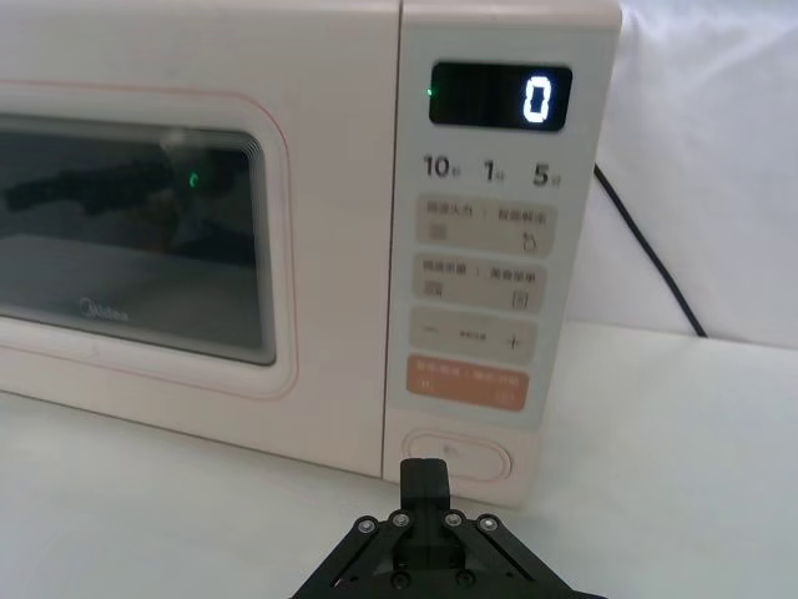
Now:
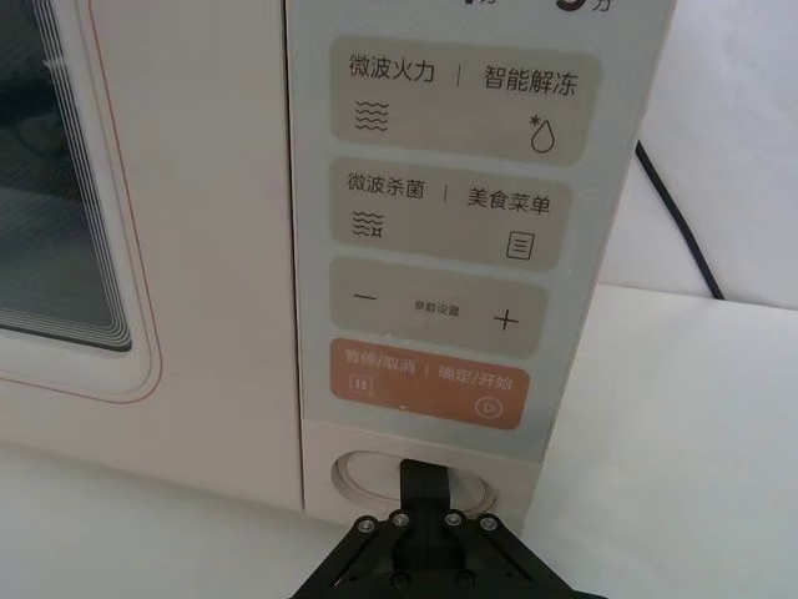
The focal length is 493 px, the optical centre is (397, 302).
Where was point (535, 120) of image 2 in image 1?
[525, 235]
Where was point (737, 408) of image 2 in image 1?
[704, 420]
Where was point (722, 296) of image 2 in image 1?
[705, 334]
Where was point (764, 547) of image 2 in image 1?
[709, 512]
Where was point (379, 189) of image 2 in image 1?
[441, 268]
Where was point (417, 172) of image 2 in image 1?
[462, 260]
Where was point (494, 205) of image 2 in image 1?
[504, 278]
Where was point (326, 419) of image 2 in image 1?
[401, 408]
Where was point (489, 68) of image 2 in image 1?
[500, 210]
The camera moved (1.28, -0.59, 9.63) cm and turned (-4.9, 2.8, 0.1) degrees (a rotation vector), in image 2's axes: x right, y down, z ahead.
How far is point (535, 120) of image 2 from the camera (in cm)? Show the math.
Match in image 1: (525, 235)
Lens distortion: small
With the camera's turn undone = (525, 235) rotated by (4.9, -2.8, -0.1) degrees = (501, 192)
Shift in y = 192 - 120 = 72 px
Pixels from centre = 192 - 302 = -110 px
Depth = (focal length × move down - pixels from centre × move ahead) / shift = (493 × (-0.59) - (-110) × 9.63) / 72 = (-290.87 - (-1059.3)) / 72 = 768.43 / 72 = 10.7 cm
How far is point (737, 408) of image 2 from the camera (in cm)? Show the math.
Match in image 1: (704, 420)
Lens distortion: small
With the camera's turn undone = (704, 420) rotated by (4.9, -2.8, -0.1) degrees = (667, 373)
Shift in x = 667 - 737 = -70 px
Pixels from centre = 667 - 397 = 270 px
Depth = (focal length × move right - pixels from centre × move ahead) / shift = (493 × 1.28 - 270 × 9.63) / (-70) = (631.04 - 2600.1) / (-70) = -1969.06 / (-70) = 28.1 cm
